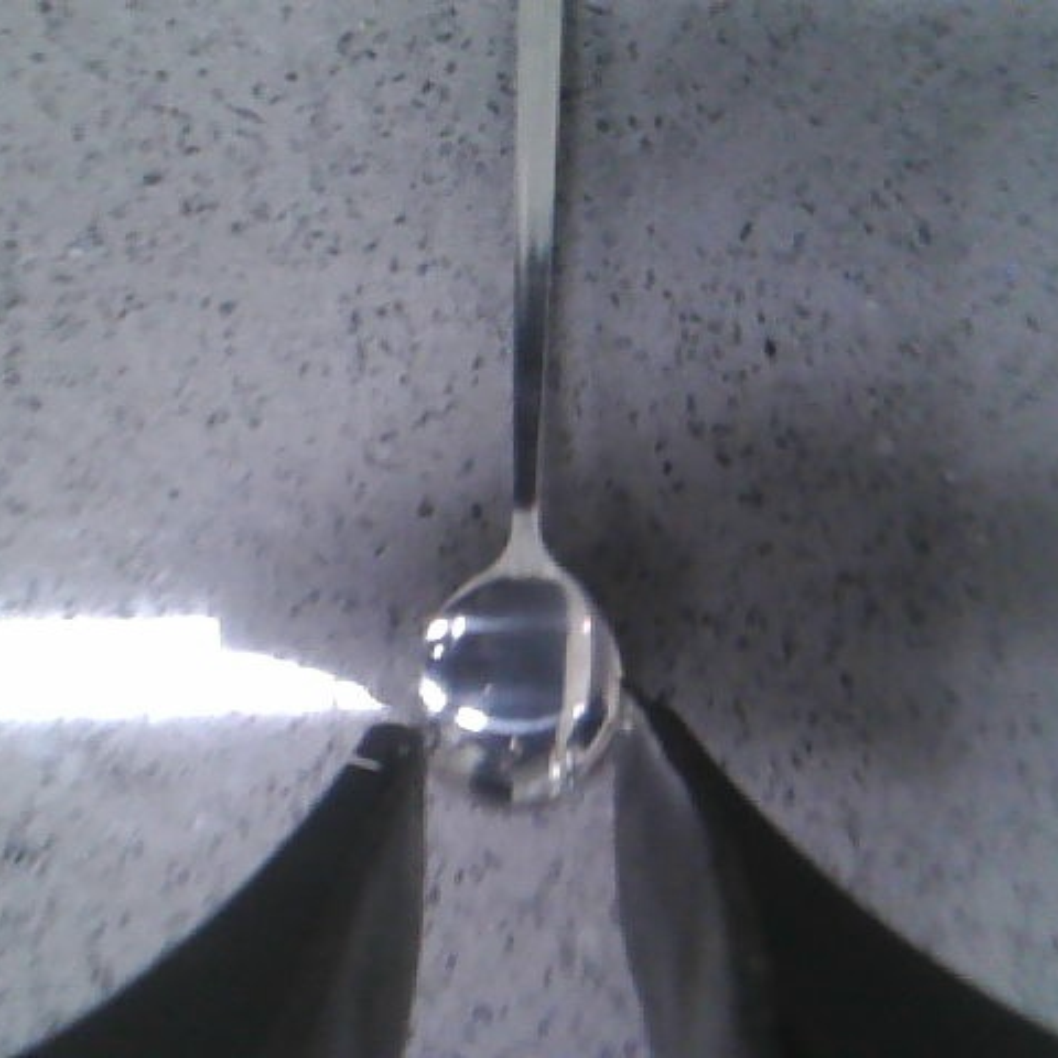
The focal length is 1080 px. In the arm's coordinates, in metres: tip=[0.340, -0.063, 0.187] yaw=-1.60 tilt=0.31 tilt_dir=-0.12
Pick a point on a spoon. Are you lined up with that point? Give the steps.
Spoon: at (521, 682)
Where the gripper would land: (518, 668)
Offset right in the picture ≈ 0.001 m
Offset up in the picture ≈ -0.002 m
Picture right, in the arm's axes = (cos(yaw), sin(yaw)) = (cos(-1.60), sin(-1.60)) = (-0.029, -1.000)
Picture up, in the arm's axes = (-sin(yaw), cos(yaw)) = (1.000, -0.029)
Move = offset right × picture right + offset up × picture up = 0.001 × (-0.029, -1.000) + (-0.002) × (1.000, -0.029) = (-0.002, -0.001) m
New position = tip + move = (0.340, -0.063) + (-0.002, -0.001) = (0.338, -0.064) m
Distance to move = √((-0.002)² + (-0.001)²) = 0.002 m
Lined up (within 0.02 m)? 0.002 < 0.02, so yes
